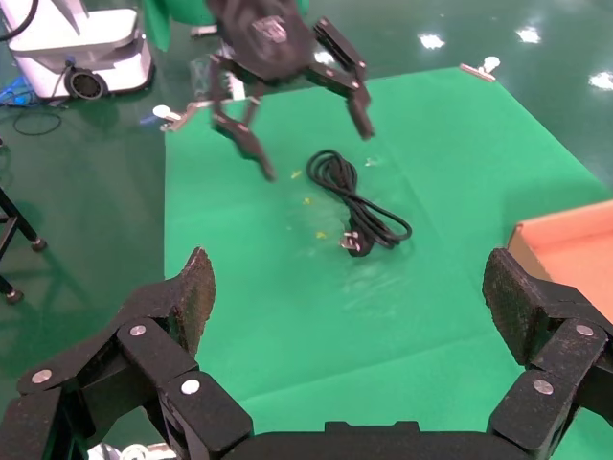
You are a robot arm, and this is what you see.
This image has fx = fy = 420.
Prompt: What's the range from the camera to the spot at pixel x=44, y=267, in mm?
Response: 1469 millimetres or so.

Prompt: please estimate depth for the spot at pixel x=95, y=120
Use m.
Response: Looks like 2.096 metres.

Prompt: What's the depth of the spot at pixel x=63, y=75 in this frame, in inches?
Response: Estimated at 81.5 inches.

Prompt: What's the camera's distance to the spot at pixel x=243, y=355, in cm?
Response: The camera is 41.4 centimetres from the spot at pixel x=243, y=355.

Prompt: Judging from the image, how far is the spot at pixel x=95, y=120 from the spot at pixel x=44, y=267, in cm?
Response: Looks like 93.1 centimetres.

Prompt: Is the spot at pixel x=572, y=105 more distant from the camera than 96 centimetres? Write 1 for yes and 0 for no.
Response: 1

